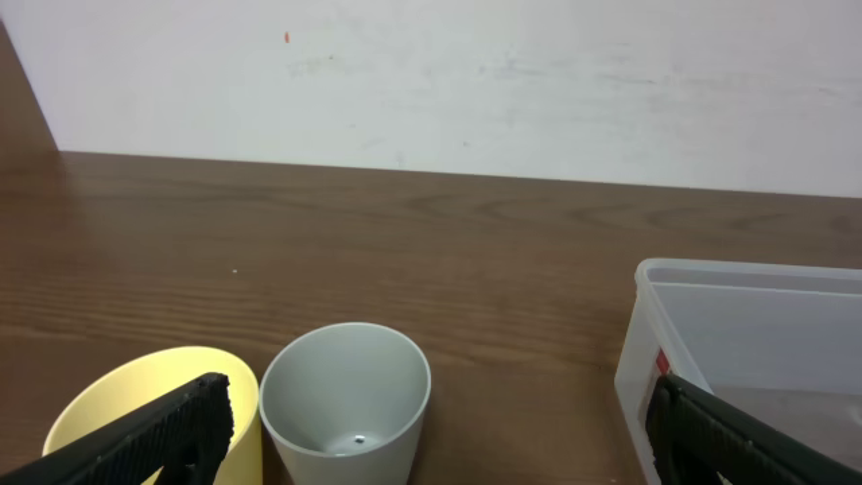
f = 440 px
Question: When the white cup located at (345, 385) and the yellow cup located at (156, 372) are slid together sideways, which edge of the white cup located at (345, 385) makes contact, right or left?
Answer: left

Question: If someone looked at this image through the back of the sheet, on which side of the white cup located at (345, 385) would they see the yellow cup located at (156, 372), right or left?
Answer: right

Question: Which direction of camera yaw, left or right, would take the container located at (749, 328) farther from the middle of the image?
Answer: left

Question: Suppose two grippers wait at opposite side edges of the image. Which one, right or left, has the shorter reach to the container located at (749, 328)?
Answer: right

